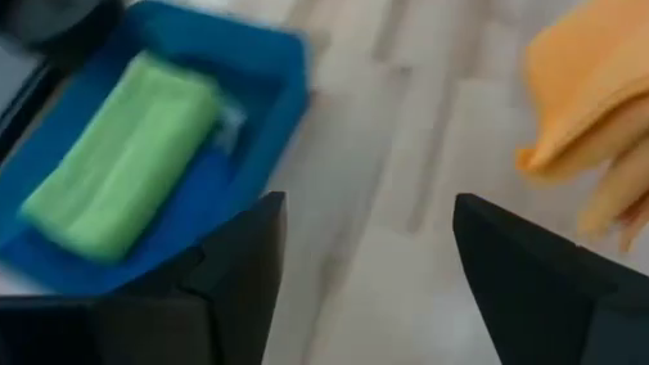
What left-right and up-down translation of the end effector aligns it with the orange towel at pixel <639, 107>, leaving depth alone? Answer: Right: 8.3cm; up: 2.1cm.
Advance the TCP 1.2cm along its approach direction: would it remain short of the orange towel at pixel <639, 107>? True or false? Answer: True.
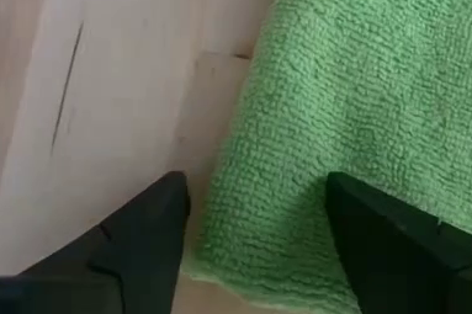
What left-right and up-down translation of the end effector aligns it with the green towel at pixel <427, 85>, leaving depth alone? Answer: Right: 4.6cm; up: 2.6cm.
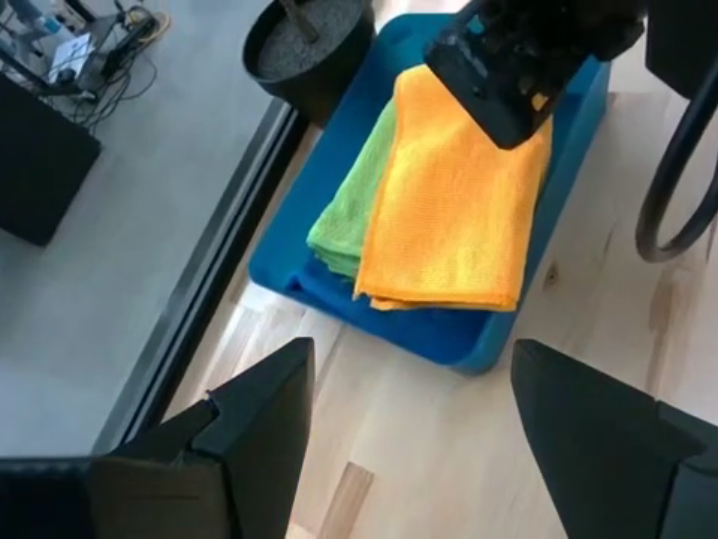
What left-right and up-down translation of the end effector aligns it with the orange towel at pixel <456, 196>, leaving depth alone? Answer: Right: 4.1cm; up: 0.0cm.
